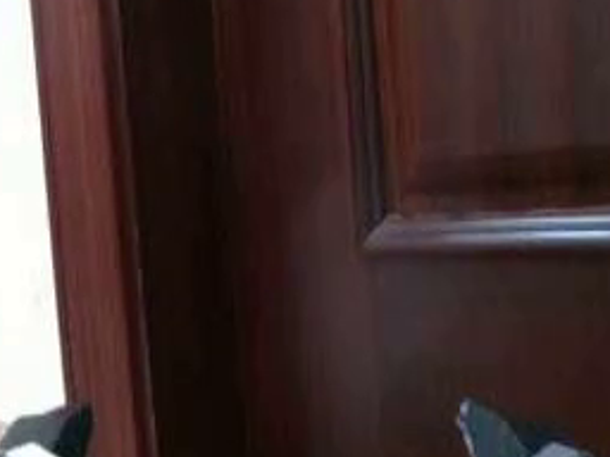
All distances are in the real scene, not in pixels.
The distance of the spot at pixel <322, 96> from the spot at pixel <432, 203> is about 100 millimetres.
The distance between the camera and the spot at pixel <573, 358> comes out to 487 millimetres.
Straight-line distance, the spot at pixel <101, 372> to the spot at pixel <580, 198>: 337 millimetres.
